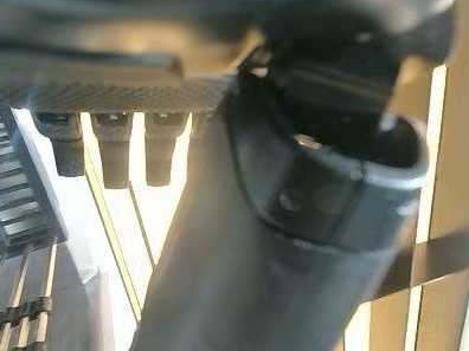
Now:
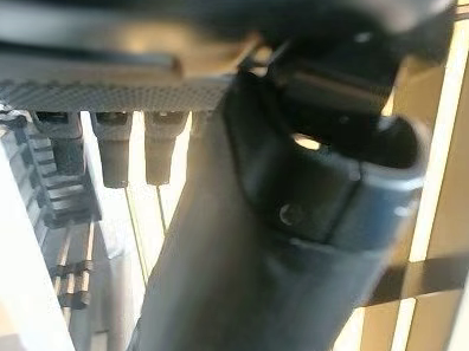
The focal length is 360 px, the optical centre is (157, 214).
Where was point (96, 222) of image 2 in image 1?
[60, 245]
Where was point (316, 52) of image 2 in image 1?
on the gripper
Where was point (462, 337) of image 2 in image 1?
out of view
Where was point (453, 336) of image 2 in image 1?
[467, 318]
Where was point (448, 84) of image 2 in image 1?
hidden
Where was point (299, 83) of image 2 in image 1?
on the gripper
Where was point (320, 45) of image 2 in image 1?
on the gripper
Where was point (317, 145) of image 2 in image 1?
on the gripper
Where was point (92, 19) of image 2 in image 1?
moved
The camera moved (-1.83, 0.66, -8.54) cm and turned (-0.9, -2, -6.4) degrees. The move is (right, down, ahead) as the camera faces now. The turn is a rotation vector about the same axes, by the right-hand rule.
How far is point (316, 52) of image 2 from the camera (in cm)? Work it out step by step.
Match in image 1: it moves with the camera, so can't triangulate
Depth: about 5.2 cm
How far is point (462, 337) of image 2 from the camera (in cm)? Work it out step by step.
Match in image 1: out of view, so can't triangulate
Depth: about 90.5 cm
